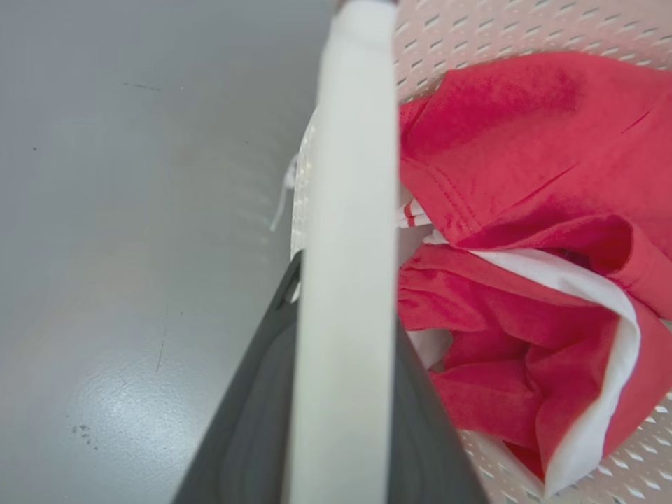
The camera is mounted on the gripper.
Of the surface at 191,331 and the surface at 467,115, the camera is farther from the surface at 191,331.
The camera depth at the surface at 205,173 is 7.2 inches.
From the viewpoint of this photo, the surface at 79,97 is 6.2 inches away.
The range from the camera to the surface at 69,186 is 6.3 inches.
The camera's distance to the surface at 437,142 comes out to 5.9 inches.
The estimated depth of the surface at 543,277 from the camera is 5.4 inches.
